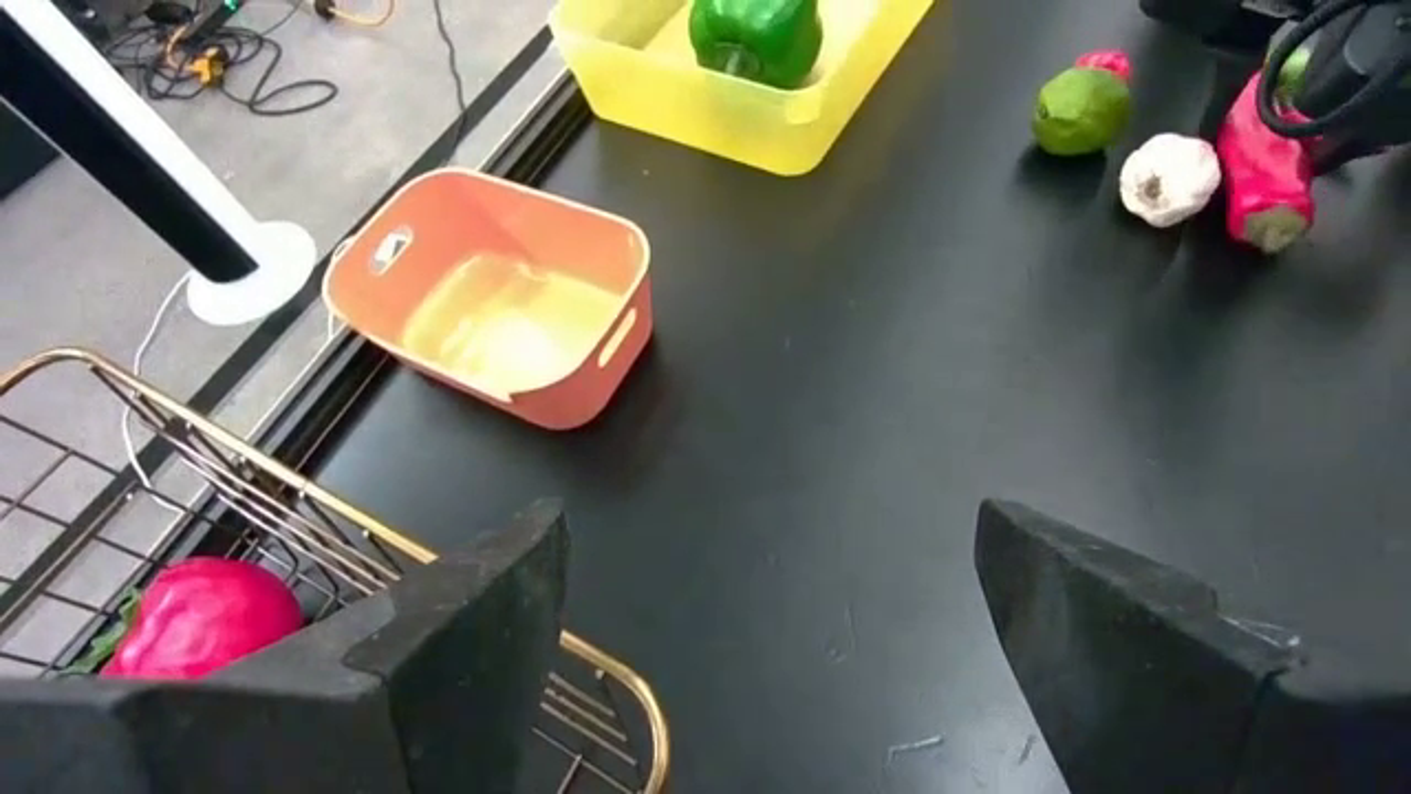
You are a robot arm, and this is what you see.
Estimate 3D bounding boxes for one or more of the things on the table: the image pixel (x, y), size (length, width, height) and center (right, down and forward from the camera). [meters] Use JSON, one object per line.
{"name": "orange plastic basket", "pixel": [534, 305], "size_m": [0.159, 0.107, 0.059], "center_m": [-0.103, -0.048, 0.371]}

